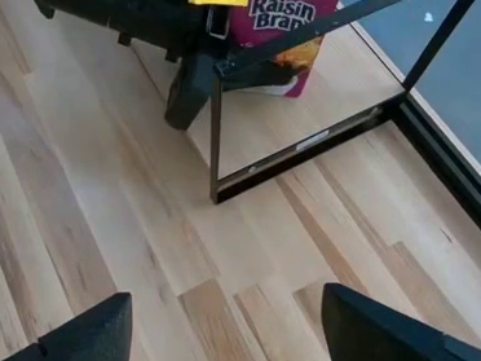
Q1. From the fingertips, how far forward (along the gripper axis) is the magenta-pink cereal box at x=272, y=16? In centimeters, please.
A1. That'd be 26.8 cm.

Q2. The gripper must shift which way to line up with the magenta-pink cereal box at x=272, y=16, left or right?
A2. For the magenta-pink cereal box at x=272, y=16, it's right.

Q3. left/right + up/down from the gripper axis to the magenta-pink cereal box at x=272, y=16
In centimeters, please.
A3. It's 5.3 cm right and 9.7 cm up in the gripper's frame.

